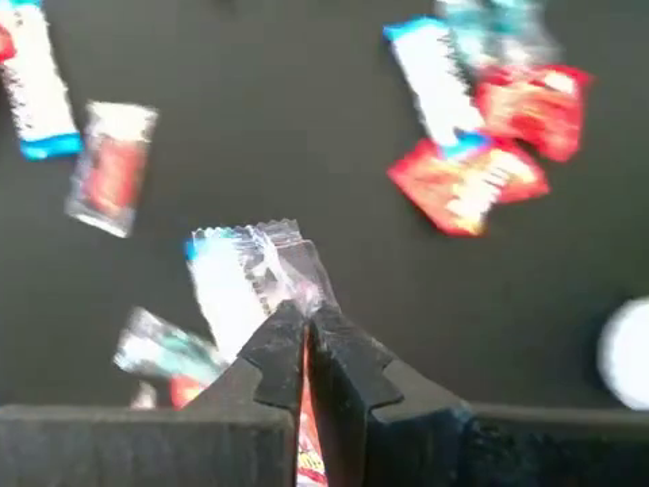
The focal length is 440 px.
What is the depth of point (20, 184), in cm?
26.2
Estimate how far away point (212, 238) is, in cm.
28.1
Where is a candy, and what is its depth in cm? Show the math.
Pixel: (49, 135)
Edges: (4, 84), (57, 70)
Span in pixels = sqrt((57 - 4)^2 + (84 - 70)^2) = 55 px
True span: about 3.1 cm
Depth = focal length * true span / span in pixels = 440 * 3.1 / 55 = 24.8 cm
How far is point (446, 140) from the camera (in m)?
0.292
